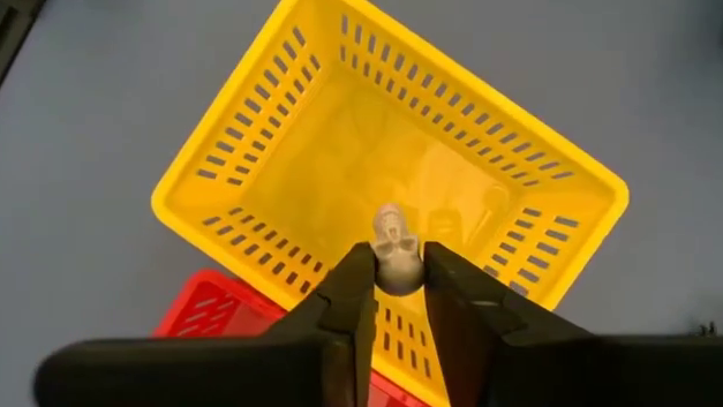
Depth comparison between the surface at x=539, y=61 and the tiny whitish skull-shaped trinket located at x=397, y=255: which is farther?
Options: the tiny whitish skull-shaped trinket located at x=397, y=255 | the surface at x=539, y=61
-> the surface at x=539, y=61
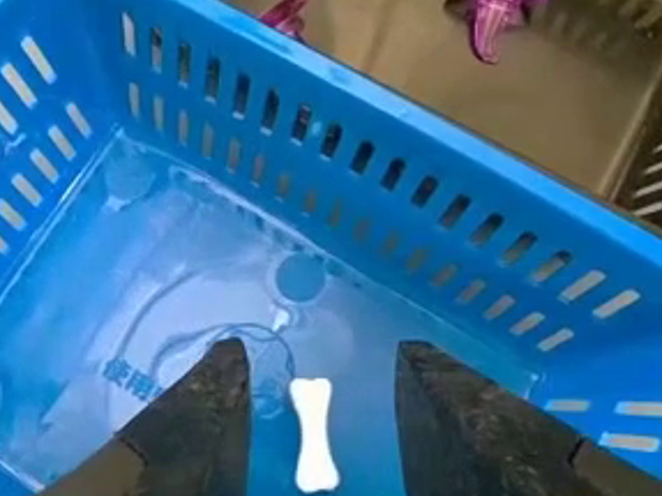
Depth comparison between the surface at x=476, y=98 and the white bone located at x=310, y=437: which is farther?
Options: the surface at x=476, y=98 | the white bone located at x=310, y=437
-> the surface at x=476, y=98
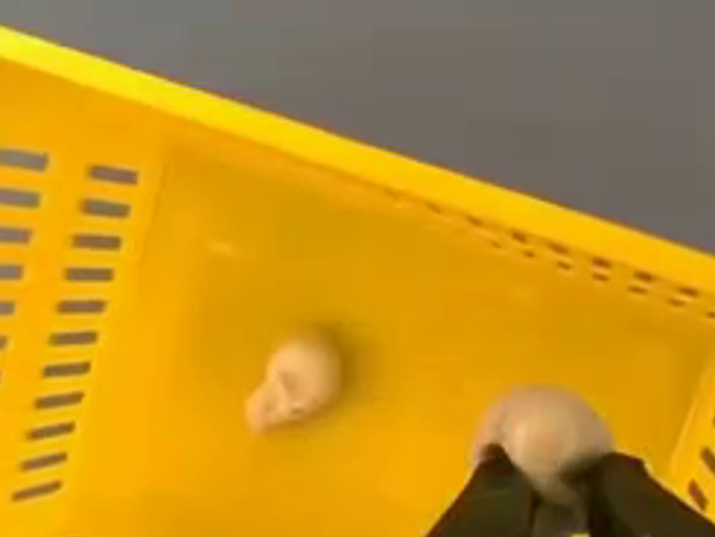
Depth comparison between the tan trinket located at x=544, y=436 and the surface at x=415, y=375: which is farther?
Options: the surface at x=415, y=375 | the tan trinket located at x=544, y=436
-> the surface at x=415, y=375
